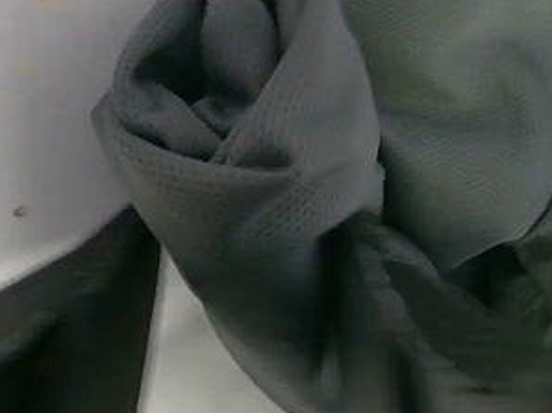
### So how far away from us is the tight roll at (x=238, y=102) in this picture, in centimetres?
11.8

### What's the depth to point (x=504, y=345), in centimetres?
7.9

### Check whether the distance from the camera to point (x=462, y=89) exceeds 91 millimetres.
yes

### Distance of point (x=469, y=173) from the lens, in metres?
0.160

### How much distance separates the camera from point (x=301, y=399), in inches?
5.8

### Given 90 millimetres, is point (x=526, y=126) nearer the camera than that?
no

